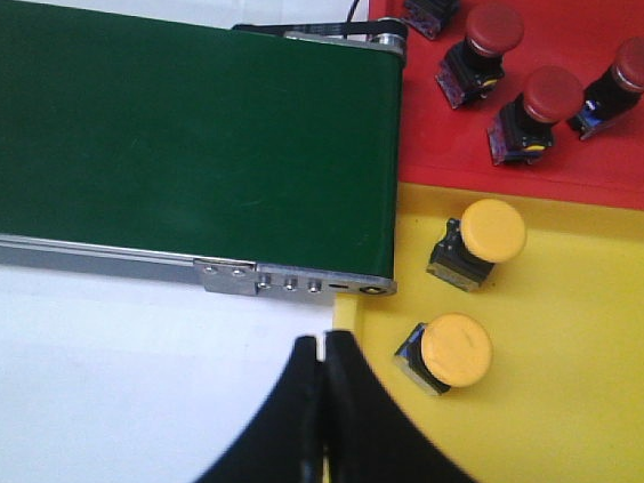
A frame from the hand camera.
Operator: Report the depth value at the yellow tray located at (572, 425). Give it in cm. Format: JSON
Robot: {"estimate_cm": 36.0}
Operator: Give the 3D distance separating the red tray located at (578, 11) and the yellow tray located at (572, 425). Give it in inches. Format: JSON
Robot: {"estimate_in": 13.0}
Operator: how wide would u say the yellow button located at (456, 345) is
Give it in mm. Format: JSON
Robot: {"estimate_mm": 37}
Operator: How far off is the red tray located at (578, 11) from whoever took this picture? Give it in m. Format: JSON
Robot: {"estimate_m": 0.475}
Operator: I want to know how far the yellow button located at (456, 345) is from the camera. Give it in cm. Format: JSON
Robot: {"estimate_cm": 29.7}
